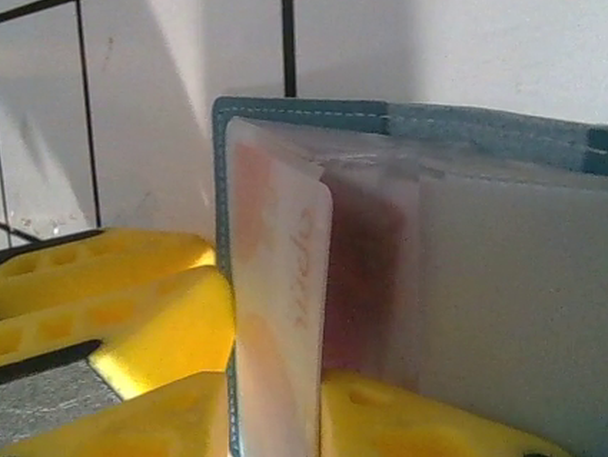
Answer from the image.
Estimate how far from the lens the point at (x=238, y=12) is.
approx. 5.2 in
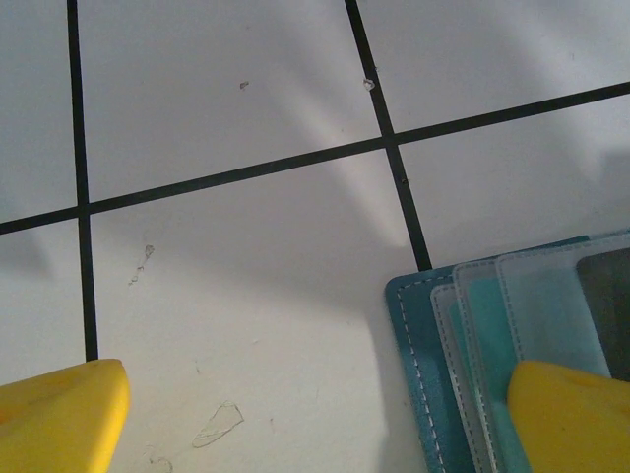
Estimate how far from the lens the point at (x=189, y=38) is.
approx. 5.4 in
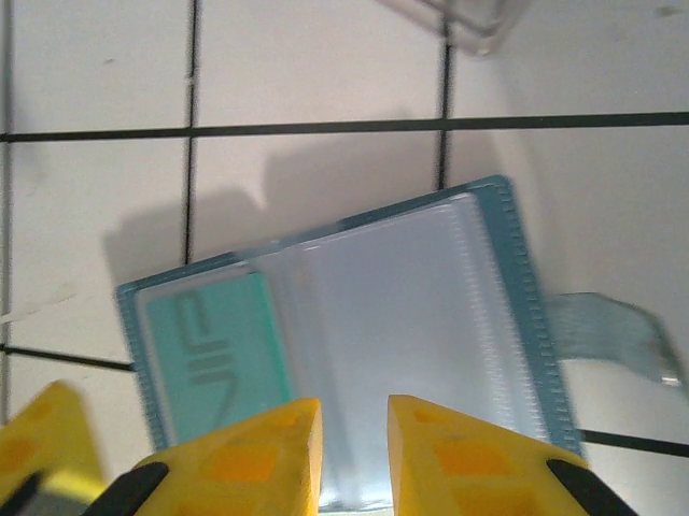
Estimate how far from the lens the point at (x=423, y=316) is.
approx. 5.8 in
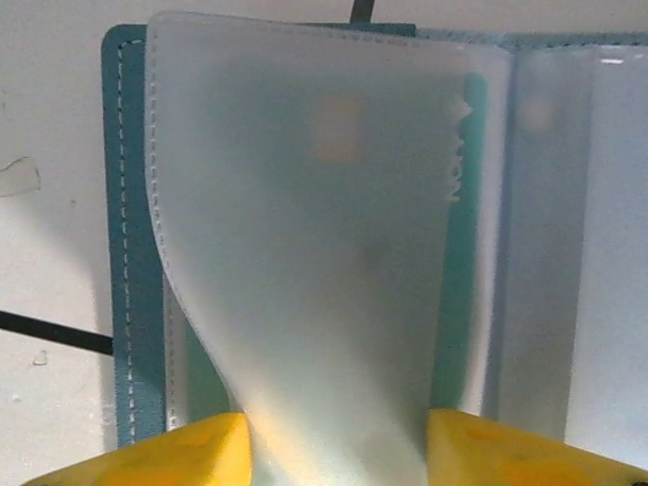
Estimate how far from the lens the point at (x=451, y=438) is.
approx. 3.0 in
